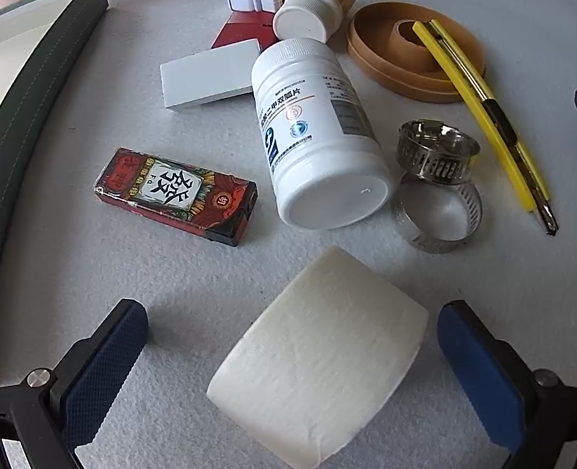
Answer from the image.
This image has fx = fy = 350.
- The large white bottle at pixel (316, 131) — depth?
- about 99 mm
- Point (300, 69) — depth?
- about 111 mm
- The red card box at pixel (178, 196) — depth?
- about 122 mm
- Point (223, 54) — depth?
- about 138 mm
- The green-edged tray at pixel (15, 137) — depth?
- about 127 mm
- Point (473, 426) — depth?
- about 95 mm
